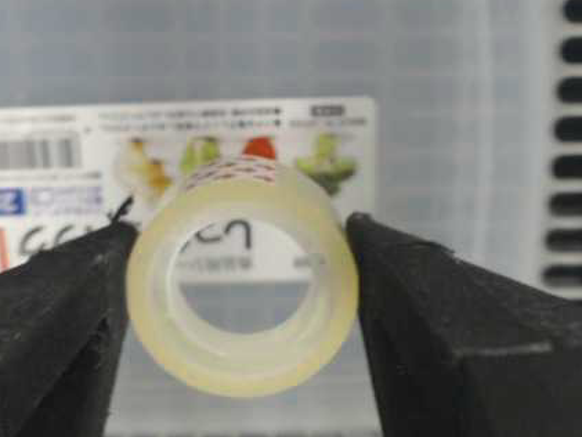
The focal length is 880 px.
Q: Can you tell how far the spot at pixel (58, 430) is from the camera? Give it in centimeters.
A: 13 centimeters
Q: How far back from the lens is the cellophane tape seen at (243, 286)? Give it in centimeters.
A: 25 centimeters
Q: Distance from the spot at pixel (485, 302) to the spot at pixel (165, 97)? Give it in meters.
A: 0.15 meters
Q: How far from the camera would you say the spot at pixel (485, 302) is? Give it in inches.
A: 4 inches
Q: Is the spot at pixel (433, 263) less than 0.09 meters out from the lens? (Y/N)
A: N
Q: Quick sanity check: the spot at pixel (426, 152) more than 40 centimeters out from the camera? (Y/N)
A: N
